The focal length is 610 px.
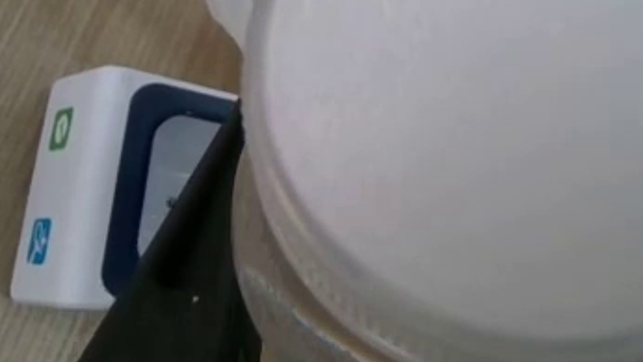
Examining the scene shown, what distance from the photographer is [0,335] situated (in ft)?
0.87

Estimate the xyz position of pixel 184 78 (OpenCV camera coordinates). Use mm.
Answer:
(-71, -54, 319)

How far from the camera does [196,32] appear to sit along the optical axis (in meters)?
0.33

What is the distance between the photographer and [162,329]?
0.08 metres

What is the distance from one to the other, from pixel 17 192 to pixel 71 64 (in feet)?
0.20

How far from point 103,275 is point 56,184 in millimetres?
43

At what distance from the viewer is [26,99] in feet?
0.89

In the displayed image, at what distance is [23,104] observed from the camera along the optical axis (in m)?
0.27

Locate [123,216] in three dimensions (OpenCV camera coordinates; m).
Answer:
(-0.076, 0.013, 0.241)

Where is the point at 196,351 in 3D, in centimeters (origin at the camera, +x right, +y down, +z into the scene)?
(-1.6, 2.1, 8.0)

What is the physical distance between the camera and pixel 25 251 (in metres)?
0.26

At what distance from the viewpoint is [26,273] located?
255 millimetres

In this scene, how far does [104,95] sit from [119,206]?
1.72 inches

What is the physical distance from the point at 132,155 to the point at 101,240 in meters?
0.03

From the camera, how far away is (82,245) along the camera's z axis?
0.23 metres

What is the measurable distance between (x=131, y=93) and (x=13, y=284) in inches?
3.67

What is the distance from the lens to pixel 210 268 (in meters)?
0.09
